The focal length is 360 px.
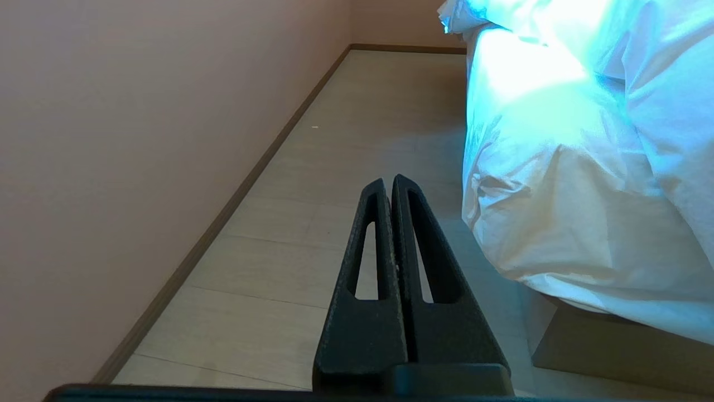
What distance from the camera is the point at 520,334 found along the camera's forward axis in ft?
2.888

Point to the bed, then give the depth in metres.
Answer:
(602,345), 0.709 metres

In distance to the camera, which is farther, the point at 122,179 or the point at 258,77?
the point at 258,77

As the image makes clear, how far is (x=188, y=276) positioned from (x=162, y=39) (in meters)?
0.624

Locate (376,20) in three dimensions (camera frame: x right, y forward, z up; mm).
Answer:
(132, 2453, 1264)

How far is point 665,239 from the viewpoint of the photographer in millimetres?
437

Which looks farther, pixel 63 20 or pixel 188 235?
pixel 188 235

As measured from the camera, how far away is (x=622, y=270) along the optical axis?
1.558 ft

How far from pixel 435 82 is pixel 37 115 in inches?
71.40

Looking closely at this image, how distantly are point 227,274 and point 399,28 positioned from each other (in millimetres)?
2116

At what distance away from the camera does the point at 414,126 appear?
1.674m

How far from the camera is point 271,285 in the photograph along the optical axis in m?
1.017

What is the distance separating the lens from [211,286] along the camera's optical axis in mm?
1016

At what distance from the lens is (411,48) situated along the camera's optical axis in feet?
8.305

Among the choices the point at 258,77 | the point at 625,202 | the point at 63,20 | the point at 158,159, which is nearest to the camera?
the point at 625,202

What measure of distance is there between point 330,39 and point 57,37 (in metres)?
1.624

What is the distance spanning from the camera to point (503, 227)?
1.710 ft

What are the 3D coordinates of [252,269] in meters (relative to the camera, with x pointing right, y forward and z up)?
(-0.301, 1.056, -0.183)
